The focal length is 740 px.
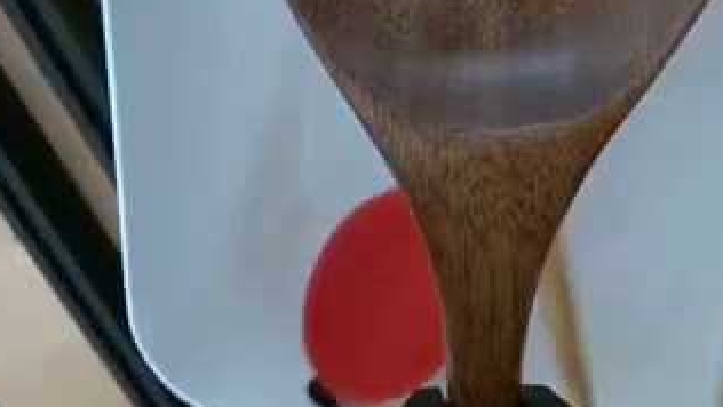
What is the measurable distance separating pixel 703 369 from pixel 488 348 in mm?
164

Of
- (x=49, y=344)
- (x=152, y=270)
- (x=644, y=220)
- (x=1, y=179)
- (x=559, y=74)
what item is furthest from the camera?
(x=49, y=344)

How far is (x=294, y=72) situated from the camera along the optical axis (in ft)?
0.64

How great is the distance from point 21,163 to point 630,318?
223 mm

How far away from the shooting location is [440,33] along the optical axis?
82mm

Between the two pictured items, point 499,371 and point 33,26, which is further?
point 33,26

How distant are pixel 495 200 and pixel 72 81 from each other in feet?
0.70

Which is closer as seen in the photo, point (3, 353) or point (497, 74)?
point (497, 74)

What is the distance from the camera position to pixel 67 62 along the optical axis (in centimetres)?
25.9

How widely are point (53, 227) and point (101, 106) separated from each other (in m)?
0.06

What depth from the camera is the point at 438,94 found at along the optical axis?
0.08 meters

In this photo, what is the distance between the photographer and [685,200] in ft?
0.66

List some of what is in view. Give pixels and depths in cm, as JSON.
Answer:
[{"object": "wooden spoon", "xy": [493, 74], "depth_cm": 8.1}]

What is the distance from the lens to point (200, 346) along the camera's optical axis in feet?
0.66

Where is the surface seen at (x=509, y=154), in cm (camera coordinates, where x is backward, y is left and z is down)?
(-8.2, -1.6, -0.5)

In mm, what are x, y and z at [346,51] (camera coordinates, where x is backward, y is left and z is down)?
(-85, 1, -17)

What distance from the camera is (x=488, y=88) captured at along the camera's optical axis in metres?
0.08

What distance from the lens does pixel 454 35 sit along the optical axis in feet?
0.27
